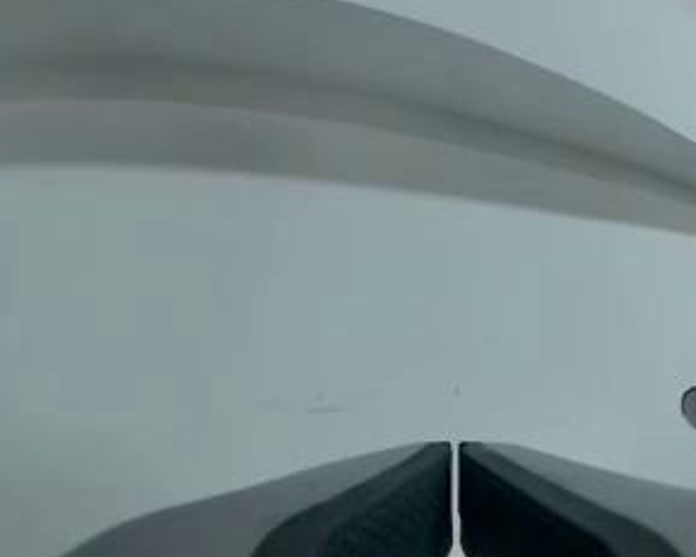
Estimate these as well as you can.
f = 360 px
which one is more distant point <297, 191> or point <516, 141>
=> point <516, 141>
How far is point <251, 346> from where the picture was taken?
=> about 43.8 cm
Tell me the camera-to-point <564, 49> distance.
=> about 43.0 cm
